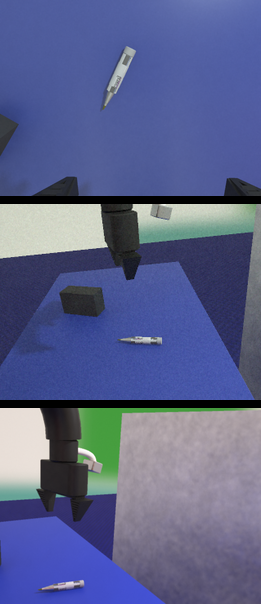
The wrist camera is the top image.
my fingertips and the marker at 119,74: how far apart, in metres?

0.189 m

